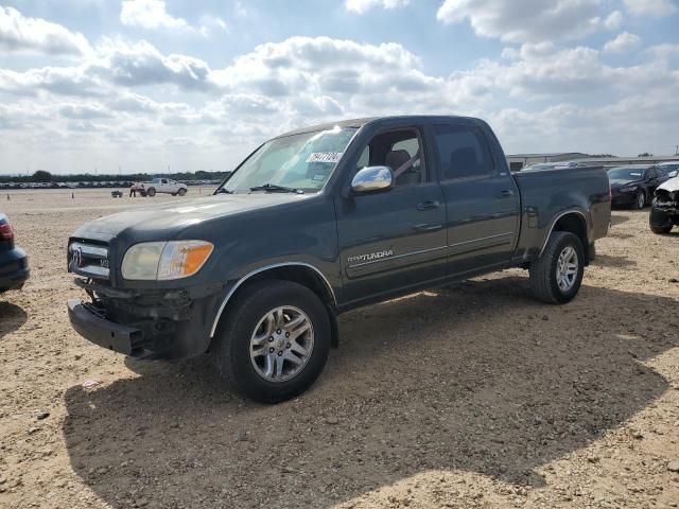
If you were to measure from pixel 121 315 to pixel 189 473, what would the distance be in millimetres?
1257

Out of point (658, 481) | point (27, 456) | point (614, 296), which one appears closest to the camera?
point (658, 481)

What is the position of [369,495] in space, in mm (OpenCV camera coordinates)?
(155, 1234, 2754)

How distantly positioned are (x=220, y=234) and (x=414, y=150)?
218 cm

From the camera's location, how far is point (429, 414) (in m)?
3.59

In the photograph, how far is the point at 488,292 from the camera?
270 inches

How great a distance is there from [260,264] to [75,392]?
1.89 m

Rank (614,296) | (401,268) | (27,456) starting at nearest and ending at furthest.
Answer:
(27,456) → (401,268) → (614,296)

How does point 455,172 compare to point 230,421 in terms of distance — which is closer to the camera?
point 230,421

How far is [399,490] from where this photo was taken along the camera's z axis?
2.79 m

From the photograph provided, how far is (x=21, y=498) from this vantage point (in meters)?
2.85

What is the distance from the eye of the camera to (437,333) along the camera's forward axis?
5.26 metres

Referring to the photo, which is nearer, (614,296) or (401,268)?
(401,268)

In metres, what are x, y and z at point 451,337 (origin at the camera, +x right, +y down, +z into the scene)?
(1.06, 0.79, 5.11)

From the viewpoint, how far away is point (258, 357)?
371 centimetres

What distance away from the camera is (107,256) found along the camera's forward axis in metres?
3.58

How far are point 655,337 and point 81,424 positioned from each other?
488cm

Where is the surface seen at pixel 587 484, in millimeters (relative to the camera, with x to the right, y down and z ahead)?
(1282, 1188, 2787)

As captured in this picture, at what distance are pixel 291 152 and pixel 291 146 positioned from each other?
0.11 m

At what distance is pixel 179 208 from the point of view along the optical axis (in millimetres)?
4055

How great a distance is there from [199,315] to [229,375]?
0.45 m

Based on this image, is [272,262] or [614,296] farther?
[614,296]

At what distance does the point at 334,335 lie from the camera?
161 inches
